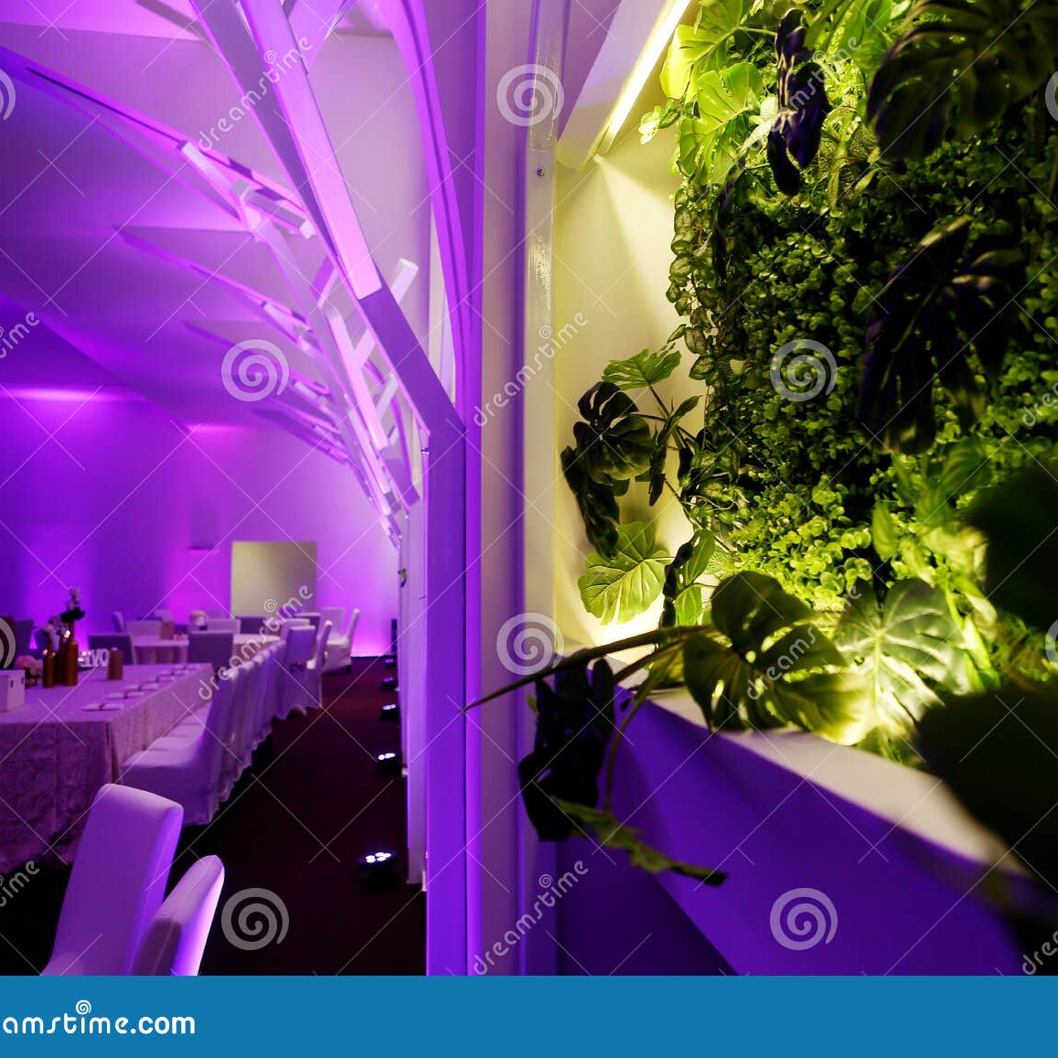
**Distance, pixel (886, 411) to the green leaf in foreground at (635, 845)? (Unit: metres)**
approx. 0.59 metres

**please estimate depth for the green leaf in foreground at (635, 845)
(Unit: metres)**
approx. 1.17 metres

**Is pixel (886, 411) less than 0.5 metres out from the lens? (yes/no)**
no

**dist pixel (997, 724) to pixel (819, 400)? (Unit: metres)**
approx. 0.80 metres

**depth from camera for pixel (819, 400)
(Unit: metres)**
approx. 1.66 metres

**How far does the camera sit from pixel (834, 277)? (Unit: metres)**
approx. 1.64 metres

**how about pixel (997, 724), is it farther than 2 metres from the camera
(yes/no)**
no

